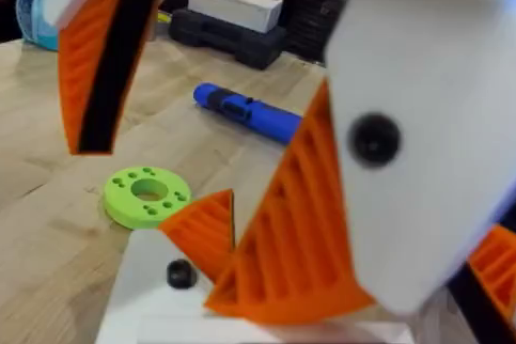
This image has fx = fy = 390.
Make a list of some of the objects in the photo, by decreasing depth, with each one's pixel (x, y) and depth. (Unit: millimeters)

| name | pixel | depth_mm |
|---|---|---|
| black plastic case | [252, 48] | 810 |
| blue flashlight | [260, 116] | 572 |
| green plastic ring | [134, 197] | 385 |

